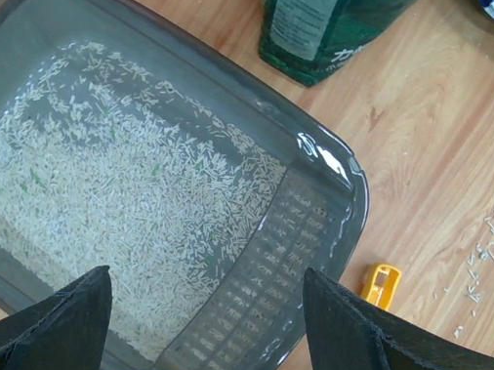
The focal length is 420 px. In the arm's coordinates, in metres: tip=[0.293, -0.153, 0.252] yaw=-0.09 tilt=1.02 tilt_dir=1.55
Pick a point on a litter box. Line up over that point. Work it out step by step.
Litter box: at (76, 34)
Spot straight below the gripper: (229, 280)
Error right in the picture ≈ -0.149 m
Error up in the picture ≈ 0.231 m
Picture right, in the arm's axes = (cos(yaw), sin(yaw)) = (cos(-0.09), sin(-0.09)) = (0.996, -0.090)
Picture up, in the arm's axes = (-sin(yaw), cos(yaw)) = (0.090, 0.996)
Move = error right * picture right + error up * picture up = -0.149 * (0.996, -0.090) + 0.231 * (0.090, 0.996) = (-0.128, 0.243) m
Target = tip + move = (0.293, -0.153) + (-0.128, 0.243) = (0.165, 0.090) m
Length of the move = sqrt((-0.128)^2 + 0.243^2) = 0.275 m
Already lined up (within 0.02 m)? 0.275 >= 0.02, so no
